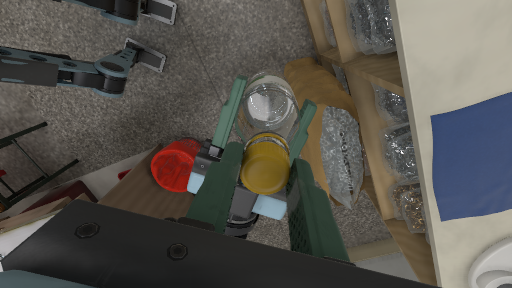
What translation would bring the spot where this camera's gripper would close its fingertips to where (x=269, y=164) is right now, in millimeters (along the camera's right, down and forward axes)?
(2, -1, -13)

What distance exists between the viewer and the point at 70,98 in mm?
1275

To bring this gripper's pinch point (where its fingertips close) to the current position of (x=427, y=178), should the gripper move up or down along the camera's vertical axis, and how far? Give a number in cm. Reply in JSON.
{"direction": "down", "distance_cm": 4.6}

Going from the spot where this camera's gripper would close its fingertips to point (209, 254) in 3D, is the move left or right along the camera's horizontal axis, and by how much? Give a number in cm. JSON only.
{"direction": "left", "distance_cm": 1.7}

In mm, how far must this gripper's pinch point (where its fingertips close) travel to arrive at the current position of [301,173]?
28

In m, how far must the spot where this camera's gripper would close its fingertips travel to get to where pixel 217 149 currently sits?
0.10

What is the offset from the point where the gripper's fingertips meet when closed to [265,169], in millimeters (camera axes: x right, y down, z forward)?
(-1, 2, -12)

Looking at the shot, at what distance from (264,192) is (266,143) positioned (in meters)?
0.03

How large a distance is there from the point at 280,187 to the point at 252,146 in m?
0.03

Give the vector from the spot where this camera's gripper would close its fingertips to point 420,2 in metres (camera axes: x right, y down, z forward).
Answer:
(0.203, -0.193, 0.152)

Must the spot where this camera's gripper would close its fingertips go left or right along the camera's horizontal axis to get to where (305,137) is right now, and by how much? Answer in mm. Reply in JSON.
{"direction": "right", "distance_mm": 43}

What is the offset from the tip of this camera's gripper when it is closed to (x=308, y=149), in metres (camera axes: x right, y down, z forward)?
(0.135, 0.002, 0.491)

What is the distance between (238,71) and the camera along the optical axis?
116.8 centimetres

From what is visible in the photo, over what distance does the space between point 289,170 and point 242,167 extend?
2.8cm

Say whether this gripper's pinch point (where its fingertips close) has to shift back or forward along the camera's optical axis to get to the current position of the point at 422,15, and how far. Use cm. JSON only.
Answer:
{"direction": "forward", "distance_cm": 15.8}

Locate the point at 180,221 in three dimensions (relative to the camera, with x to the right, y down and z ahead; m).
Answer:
(-0.024, 0.024, 0.075)

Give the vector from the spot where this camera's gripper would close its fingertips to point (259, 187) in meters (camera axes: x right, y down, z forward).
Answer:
(-0.004, 0.014, -0.006)

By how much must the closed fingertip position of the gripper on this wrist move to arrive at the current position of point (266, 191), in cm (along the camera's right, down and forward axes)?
(0.0, 1.6, -0.5)

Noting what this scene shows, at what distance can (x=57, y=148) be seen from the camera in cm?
140.9

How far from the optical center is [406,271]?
1.35 metres
